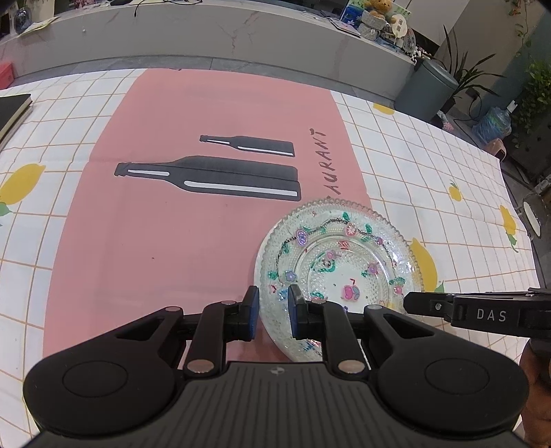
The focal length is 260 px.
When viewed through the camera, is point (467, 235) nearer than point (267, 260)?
No

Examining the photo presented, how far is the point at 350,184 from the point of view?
273mm

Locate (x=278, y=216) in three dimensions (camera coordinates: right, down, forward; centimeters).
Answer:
(0.2, -1.2, 22.7)

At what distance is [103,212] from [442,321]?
0.347m

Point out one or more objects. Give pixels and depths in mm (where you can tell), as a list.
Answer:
- glass plate (339, 265)
- dark book (12, 110)
- white tablecloth (427, 162): 359 mm
- pink mat (172, 221): 198 mm

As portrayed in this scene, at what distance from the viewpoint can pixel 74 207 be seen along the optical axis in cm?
17.6

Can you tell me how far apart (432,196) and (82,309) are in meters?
0.417

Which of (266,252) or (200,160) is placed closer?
(266,252)

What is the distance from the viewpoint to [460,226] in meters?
0.306

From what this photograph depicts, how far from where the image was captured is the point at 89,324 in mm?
141

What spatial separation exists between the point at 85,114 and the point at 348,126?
35.2 centimetres

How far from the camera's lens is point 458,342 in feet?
0.194

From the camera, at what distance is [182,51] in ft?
3.361

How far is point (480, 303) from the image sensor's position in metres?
0.111

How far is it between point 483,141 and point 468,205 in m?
2.221

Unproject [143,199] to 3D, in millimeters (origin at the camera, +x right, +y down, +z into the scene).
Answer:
(-115, -27, 200)

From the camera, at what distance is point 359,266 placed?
0.706 ft

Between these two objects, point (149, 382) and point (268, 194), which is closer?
point (149, 382)
